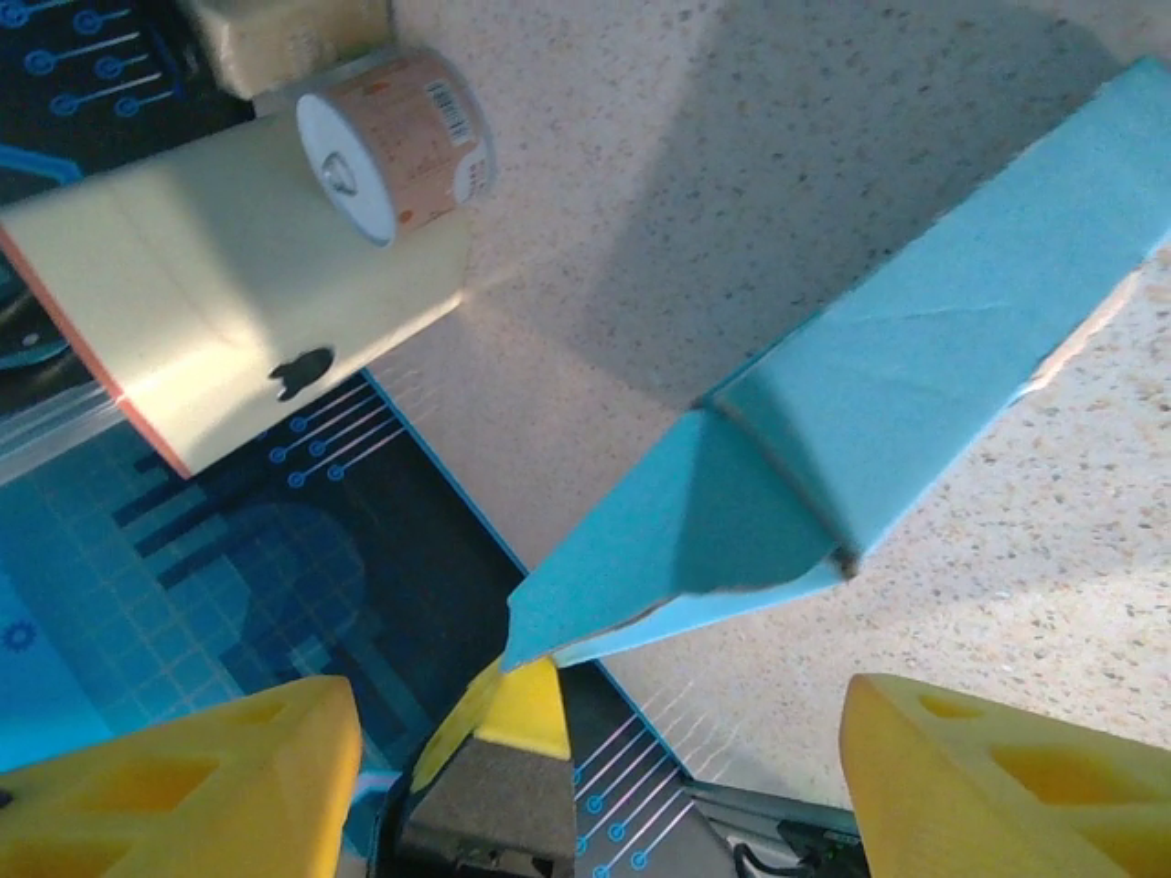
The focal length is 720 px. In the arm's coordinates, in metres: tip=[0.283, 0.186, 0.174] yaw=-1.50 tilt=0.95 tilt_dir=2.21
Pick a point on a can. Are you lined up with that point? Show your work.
Can: at (396, 141)
Going straight down, the gripper lands at: (1154, 216)
Gap right in the picture ≈ -0.262 m
Gap up in the picture ≈ -0.072 m, ignoring height (the point only appears above the landing spot because of the viewpoint)
Picture right, in the arm's axes = (cos(yaw), sin(yaw)) = (cos(-1.50), sin(-1.50)) = (0.071, -0.997)
Picture up, in the arm's axes = (-sin(yaw), cos(yaw)) = (0.997, 0.071)
Move = gap right × picture right + gap up × picture up = -0.262 × (0.071, -0.997) + (-0.072) × (0.997, 0.071) = (-0.090, 0.256) m
New position = tip + move = (0.283, 0.186) + (-0.090, 0.256) = (0.193, 0.442) m
Length of the move = √((-0.090)² + 0.256²) = 0.271 m
Lined up (within 0.02 m)? 0.271 ≥ 0.02, so no
